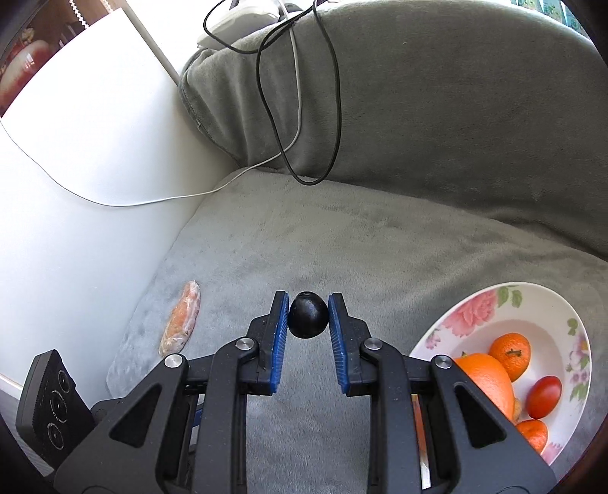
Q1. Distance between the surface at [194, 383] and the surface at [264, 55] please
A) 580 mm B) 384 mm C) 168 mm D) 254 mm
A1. D

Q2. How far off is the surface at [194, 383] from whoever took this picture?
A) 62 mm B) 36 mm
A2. A

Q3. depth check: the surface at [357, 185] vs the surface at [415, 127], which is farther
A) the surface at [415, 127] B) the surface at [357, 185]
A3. B

